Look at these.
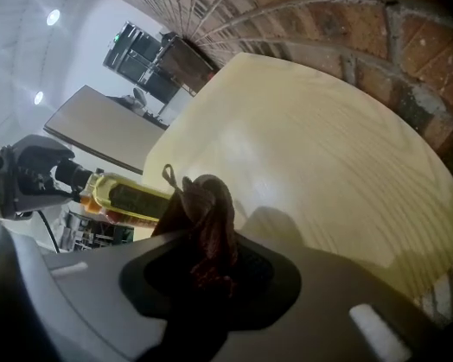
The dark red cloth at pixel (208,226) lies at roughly 8.7 centimetres from the camera.
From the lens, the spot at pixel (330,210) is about 10.1 centimetres away.
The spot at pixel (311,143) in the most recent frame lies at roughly 12.7 centimetres from the camera.
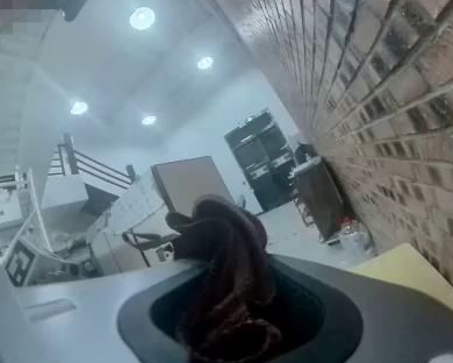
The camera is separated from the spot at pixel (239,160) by 582.9 centimetres.
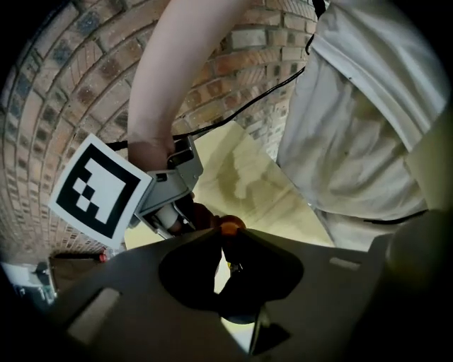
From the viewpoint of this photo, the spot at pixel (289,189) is 25.8 centimetres away.
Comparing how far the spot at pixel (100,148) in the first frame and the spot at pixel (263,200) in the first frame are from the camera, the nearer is the spot at pixel (263,200) in the first frame.
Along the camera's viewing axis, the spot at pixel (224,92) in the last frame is 27.6 centimetres out.
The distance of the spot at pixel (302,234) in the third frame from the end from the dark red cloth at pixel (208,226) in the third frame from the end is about 8.7 centimetres.
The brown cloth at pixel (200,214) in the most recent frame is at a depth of 14.4 centimetres.
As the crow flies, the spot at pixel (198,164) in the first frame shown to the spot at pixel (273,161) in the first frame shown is 14.6 centimetres.
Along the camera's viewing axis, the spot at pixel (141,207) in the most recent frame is 6.6 centimetres out.
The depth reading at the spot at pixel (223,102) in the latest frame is 30.6 centimetres.
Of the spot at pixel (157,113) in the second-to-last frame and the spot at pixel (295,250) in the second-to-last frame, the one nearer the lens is the spot at pixel (295,250) in the second-to-last frame.
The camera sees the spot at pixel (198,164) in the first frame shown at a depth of 24.9 centimetres.
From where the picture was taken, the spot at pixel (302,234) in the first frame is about 11.1 centimetres away.
